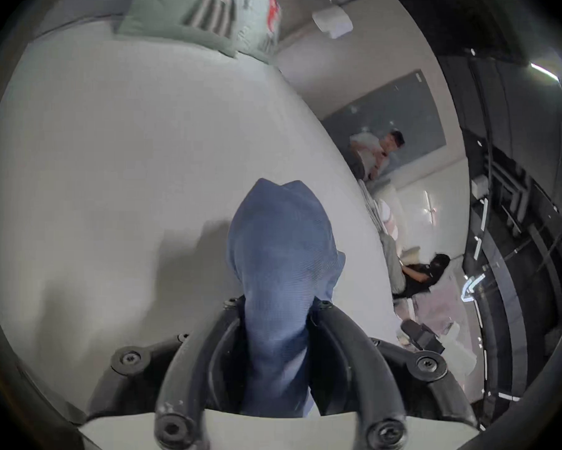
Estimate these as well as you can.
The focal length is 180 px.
How far is the surface at (415, 251) from where the picture was taken in mm? Roughly is fine. Return JSON.
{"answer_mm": 3662}

How far is the surface at (364, 160) from where the picture was taken in mm? Roughly is fine. Return JSON.
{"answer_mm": 1720}

How far is the surface at (209, 233) from where the picture was taken in mm? Roughly is fine. Return JSON.
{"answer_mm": 158}

